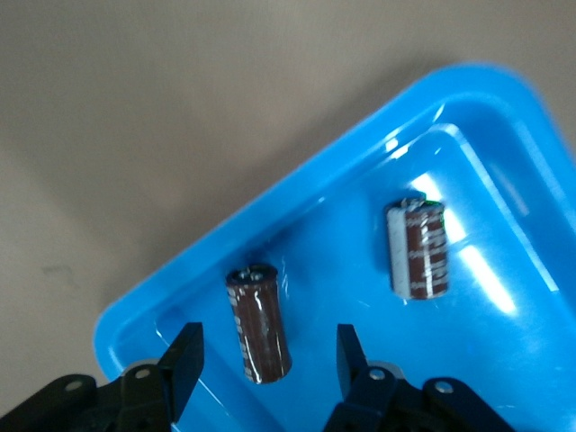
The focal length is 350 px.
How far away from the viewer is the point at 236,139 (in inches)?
7.47

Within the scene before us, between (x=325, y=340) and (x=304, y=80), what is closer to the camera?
(x=304, y=80)

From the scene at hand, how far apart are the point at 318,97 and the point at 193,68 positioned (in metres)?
0.067

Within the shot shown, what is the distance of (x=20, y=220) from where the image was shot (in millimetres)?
215

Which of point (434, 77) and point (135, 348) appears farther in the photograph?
point (135, 348)

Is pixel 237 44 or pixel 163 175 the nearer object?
pixel 237 44

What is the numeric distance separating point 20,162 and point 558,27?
0.294 meters

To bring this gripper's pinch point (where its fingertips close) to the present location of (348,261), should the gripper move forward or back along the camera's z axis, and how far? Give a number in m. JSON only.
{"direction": "forward", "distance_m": 0.034}

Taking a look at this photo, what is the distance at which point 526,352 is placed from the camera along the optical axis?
0.203m

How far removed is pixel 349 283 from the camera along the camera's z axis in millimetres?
202

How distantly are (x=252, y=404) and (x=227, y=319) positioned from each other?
66 mm

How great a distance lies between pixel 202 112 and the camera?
187 mm

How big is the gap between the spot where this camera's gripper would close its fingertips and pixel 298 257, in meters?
0.056

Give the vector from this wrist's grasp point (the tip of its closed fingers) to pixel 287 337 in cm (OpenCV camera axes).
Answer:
(0.8, 1.0, 5.1)

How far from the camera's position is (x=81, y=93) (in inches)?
7.51

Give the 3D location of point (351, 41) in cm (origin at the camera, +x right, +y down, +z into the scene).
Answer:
(3.0, -8.8, 17.2)

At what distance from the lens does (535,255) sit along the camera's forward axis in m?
0.188

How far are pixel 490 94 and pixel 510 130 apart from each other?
0.068 feet

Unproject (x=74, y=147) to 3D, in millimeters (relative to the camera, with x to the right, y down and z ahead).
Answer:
(-125, -42, 199)

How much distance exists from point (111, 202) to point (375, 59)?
0.550 ft

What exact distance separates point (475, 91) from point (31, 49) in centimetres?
22.4

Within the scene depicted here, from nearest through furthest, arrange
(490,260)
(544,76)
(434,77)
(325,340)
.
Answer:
1. (434,77)
2. (544,76)
3. (490,260)
4. (325,340)

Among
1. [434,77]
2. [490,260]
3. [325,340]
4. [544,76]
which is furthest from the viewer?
[325,340]

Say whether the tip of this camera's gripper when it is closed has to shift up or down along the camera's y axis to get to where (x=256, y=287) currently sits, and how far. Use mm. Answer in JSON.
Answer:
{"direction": "up", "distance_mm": 29}

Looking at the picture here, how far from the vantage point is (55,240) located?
0.711 ft

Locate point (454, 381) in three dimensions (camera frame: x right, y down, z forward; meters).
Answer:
(0.050, 0.049, 0.106)

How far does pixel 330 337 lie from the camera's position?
0.699 feet
